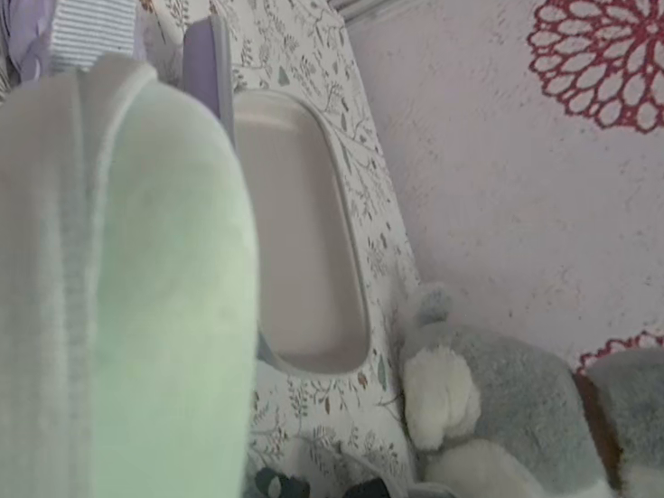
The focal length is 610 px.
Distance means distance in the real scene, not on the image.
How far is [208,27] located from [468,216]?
54.1 centimetres

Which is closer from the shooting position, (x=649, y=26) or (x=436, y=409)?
(x=436, y=409)

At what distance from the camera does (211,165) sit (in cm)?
6.8

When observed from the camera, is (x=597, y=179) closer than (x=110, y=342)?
No

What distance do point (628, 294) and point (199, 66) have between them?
56.8cm

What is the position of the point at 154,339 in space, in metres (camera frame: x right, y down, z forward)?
(-0.017, 0.009, 0.060)

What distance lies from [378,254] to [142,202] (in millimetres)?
594

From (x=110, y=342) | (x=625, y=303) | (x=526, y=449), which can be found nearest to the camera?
(x=110, y=342)

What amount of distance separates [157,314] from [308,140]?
1.306ft

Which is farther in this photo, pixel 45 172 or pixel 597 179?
pixel 597 179

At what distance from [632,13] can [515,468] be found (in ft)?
1.601

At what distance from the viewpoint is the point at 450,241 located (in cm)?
83.0

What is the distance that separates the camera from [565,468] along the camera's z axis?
0.552m

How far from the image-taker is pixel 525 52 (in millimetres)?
825

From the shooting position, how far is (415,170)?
0.854m

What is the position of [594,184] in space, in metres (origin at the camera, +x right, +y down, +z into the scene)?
(0.252, -0.069, 0.788)

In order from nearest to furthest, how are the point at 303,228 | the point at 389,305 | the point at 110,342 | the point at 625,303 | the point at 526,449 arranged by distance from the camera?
the point at 110,342 < the point at 303,228 < the point at 526,449 < the point at 389,305 < the point at 625,303

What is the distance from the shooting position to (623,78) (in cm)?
78.9

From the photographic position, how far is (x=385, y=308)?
621 mm

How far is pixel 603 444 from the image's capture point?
0.560 meters

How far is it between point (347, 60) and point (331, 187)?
0.411 meters

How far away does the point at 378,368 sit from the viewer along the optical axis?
0.556 m

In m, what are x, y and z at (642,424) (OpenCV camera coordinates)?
(0.195, 0.109, 0.551)
